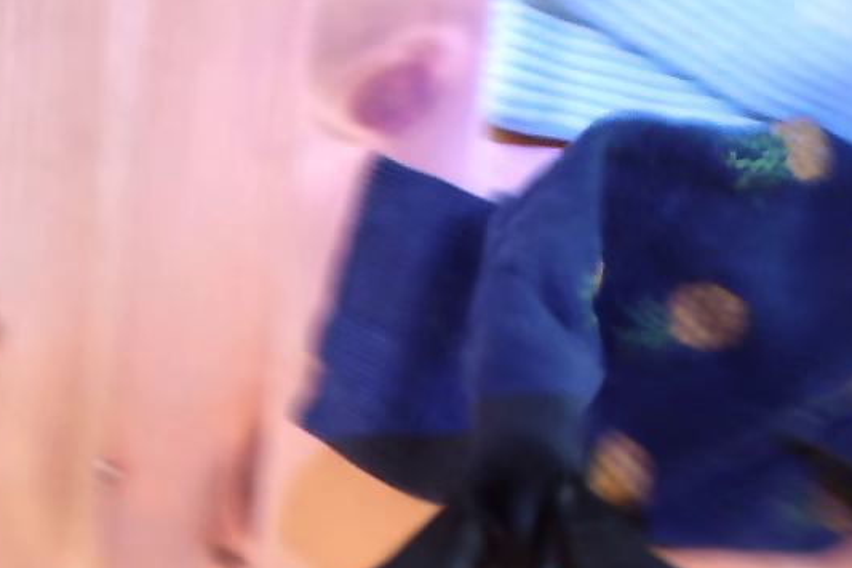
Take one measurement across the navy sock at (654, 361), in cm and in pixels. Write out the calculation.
Actual size ≈ 9.7 cm
Edge pixels: (649, 535), (661, 121)
Apparent size = sqrt((661 - 649)^2 + (535 - 121)^2) = 414 px
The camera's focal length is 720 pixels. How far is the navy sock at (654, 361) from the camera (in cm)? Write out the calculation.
Depth = focal length * actual size / apparent size = 720 * 9.7 / 414 = 16.9 cm
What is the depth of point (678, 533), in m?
0.172
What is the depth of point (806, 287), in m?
0.161
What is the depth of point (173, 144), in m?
0.242
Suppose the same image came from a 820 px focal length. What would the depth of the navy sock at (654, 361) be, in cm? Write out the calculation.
Depth = focal length * actual size / apparent size = 820 * 9.7 / 414 = 19.2 cm
